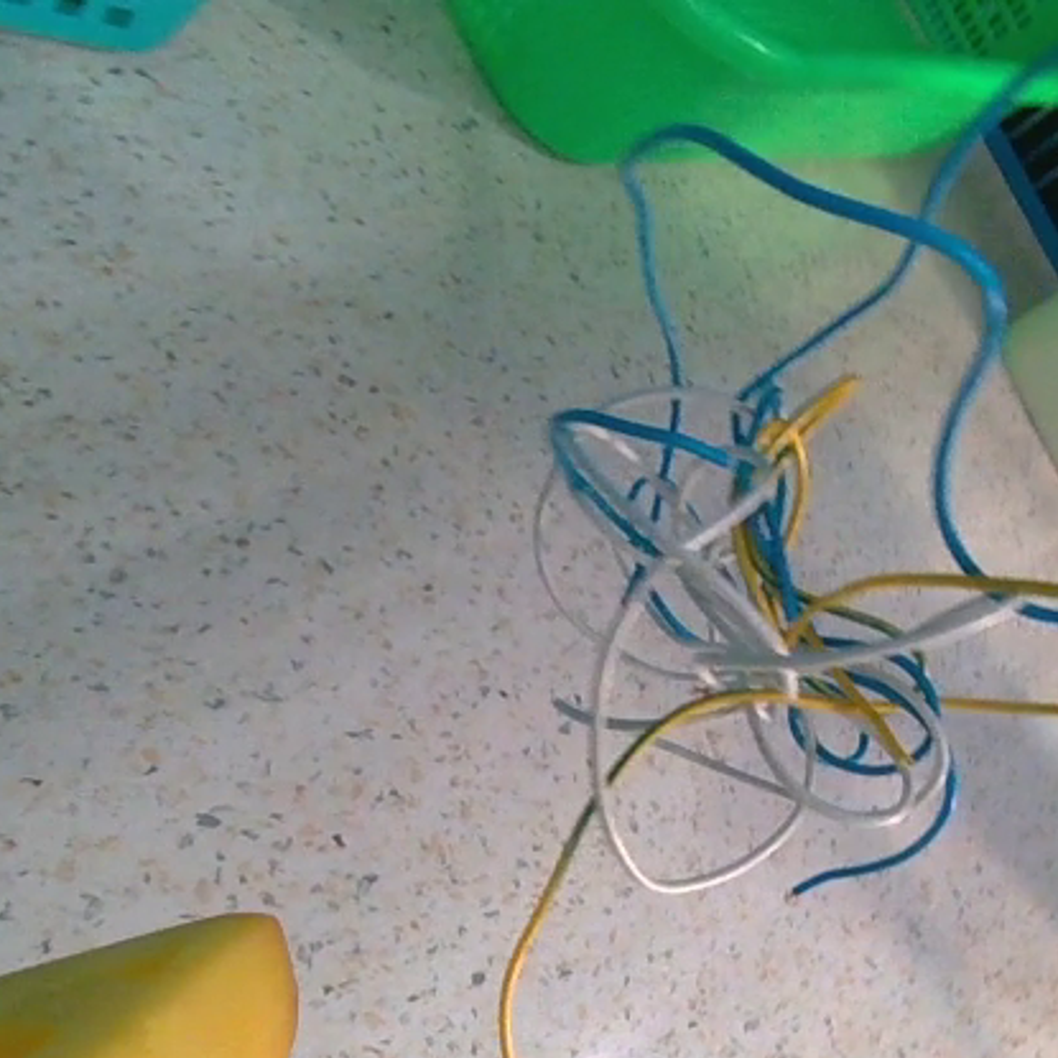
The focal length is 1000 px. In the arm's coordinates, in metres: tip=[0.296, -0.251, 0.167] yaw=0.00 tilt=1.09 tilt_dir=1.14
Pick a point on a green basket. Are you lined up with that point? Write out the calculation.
Green basket: at (804, 77)
Where the gripper would land if it went straight down: (221, 1037)
Offset right in the image ≈ 0.083 m
Offset up in the image ≈ 0.260 m
Image right, in the arm's axes = (cos(yaw), sin(yaw)) = (cos(0.00), sin(0.00)) = (1.000, 0.000)
Image up, in the arm's axes = (-sin(yaw), cos(yaw)) = (0.000, 1.000)
Move = offset right × image right + offset up × image up = 0.083 × (1.000, 0.000) + 0.260 × (0.000, 1.000) = (0.083, 0.260) m
Goal = tip + move = (0.296, -0.251) + (0.083, 0.260) = (0.379, 0.009) m
Length of the move = √(0.083² + 0.260²) = 0.273 m
Lined up (within 0.02 m)? 0.273 ≥ 0.02, so no
